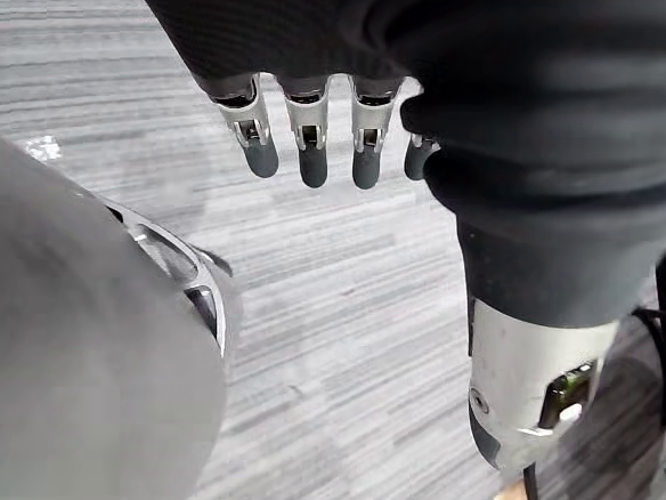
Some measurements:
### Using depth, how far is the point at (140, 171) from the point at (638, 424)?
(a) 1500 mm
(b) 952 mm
a

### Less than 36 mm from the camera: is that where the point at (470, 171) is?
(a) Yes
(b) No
b

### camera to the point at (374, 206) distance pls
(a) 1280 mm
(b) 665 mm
b

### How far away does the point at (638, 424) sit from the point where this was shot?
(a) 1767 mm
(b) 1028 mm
b

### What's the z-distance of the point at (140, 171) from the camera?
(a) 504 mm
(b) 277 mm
a

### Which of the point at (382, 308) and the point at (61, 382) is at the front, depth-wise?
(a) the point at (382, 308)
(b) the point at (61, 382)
b

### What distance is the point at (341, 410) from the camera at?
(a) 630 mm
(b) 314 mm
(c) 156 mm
a

